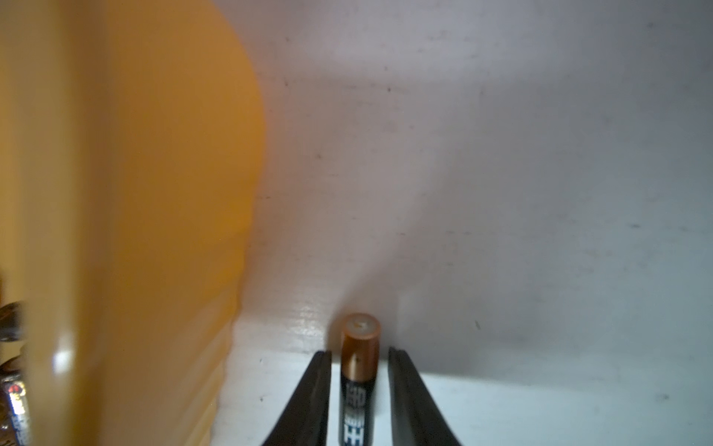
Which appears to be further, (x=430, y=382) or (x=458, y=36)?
(x=430, y=382)

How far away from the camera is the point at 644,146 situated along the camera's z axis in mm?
72

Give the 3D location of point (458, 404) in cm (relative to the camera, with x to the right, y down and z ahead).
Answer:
(4.0, 6.6, 9.6)

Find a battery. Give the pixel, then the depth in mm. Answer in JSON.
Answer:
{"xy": [358, 371], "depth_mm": 84}

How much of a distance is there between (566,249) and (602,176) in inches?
0.89

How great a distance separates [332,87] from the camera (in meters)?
0.076

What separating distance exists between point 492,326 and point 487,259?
2.4cm

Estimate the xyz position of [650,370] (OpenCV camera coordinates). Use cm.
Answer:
(10.2, 4.8, 8.6)

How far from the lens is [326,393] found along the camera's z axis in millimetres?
86

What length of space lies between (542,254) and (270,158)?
3.72 inches

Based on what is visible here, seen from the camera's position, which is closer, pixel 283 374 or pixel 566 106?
pixel 566 106

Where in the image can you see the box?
[154, 193]

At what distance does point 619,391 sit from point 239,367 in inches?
5.61

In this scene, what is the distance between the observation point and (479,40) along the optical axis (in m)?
0.070

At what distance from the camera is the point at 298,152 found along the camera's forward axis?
3.23 inches

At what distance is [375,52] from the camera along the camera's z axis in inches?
2.87

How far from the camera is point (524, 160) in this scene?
7.6cm

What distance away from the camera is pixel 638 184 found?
75mm
